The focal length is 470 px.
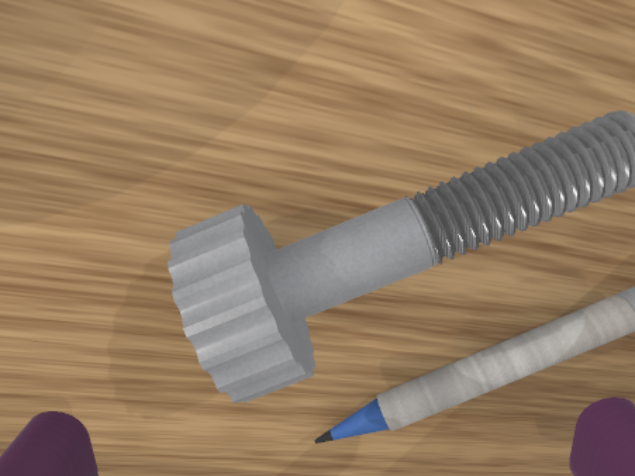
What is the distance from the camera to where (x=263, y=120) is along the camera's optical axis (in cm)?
10.0

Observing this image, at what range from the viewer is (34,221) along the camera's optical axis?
0.339ft

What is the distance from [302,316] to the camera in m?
0.095

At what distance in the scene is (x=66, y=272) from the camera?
11.1 cm

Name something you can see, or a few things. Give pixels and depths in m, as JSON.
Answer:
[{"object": "bolt", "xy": [378, 249], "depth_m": 0.090}, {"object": "marker", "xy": [510, 361], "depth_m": 0.137}]

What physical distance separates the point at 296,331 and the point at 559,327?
0.086m

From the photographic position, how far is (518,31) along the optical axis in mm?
98

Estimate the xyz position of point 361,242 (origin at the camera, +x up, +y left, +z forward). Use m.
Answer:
(-0.001, -0.008, 0.090)

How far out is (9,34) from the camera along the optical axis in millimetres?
85

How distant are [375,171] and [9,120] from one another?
3.01 inches

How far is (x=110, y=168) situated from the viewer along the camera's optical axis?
100mm

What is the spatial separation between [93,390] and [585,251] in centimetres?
14.3

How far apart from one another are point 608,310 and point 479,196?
2.97 inches

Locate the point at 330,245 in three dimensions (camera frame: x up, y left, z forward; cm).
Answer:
(-0.2, -0.3, 9.2)

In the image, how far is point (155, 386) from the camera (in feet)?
0.438
